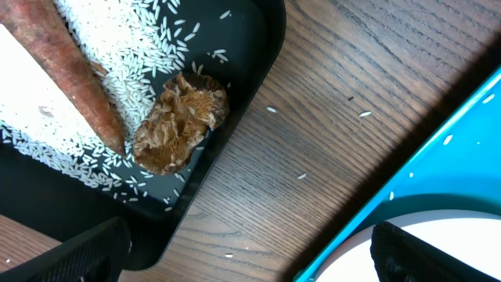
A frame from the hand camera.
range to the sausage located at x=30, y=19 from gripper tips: 149 millimeters.
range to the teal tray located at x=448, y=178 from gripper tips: 141 millimeters.
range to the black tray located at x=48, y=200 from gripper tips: 159 millimeters.
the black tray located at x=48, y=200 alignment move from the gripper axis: 139 millimeters left; 40 millimeters down.
